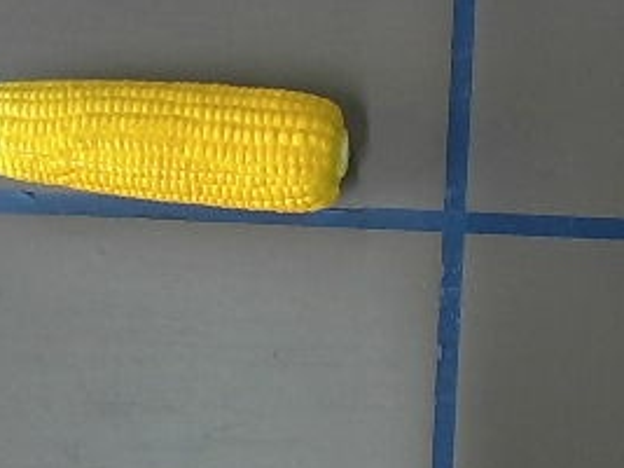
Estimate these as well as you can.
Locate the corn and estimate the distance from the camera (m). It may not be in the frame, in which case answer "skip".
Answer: <141, 146>, 0.46 m
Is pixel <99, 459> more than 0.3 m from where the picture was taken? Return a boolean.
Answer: true
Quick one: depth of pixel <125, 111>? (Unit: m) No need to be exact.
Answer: approx. 0.46 m
